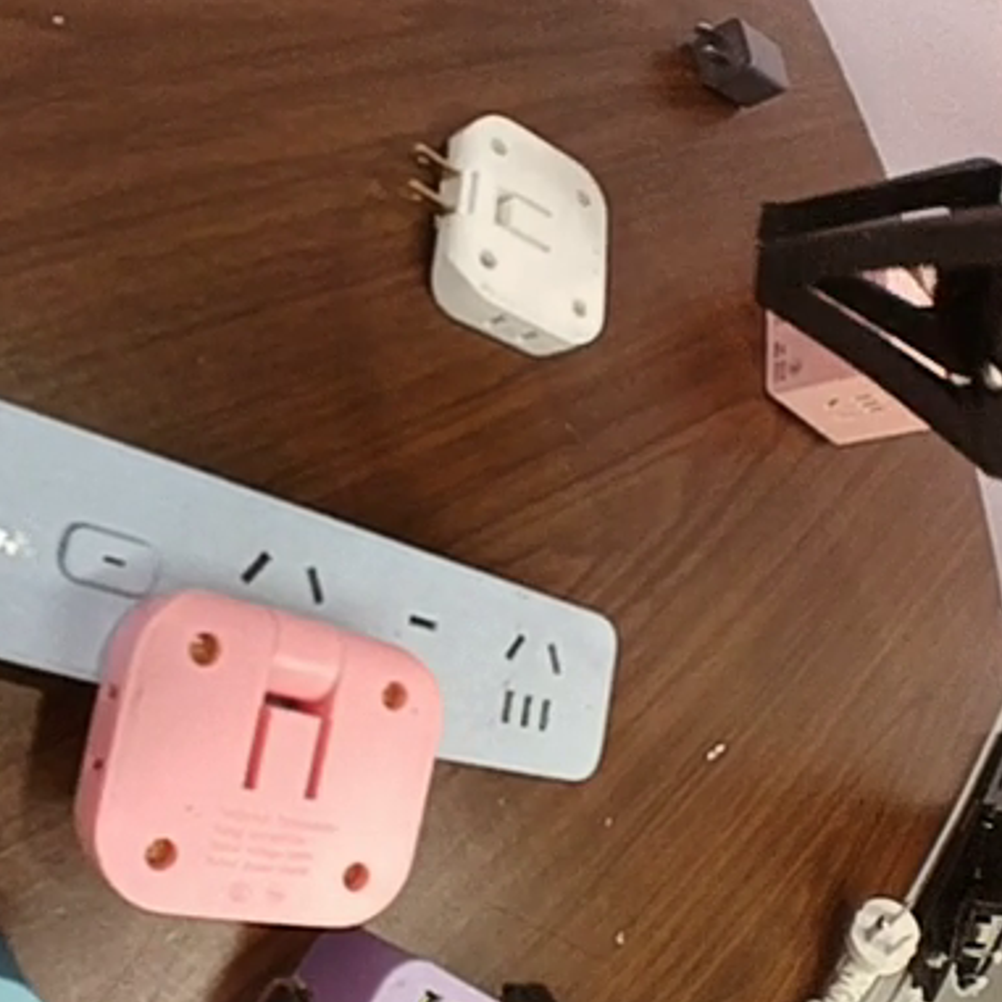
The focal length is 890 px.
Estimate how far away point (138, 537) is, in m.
0.158
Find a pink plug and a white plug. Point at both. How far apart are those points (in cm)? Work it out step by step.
Pink plug: pixel (261, 740), depth ≈ 15.3 cm
White plug: pixel (519, 274), depth ≈ 23.8 cm
Difference in the image plane ≈ 12.6 cm
Depth difference = 23.8 − 15.3 = 8.5 cm
Total distance = √(difference in the image plane² + depth difference²) = √(12.6² + 8.5²) = 15.2 cm
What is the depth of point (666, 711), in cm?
28.4
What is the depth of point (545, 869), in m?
0.247
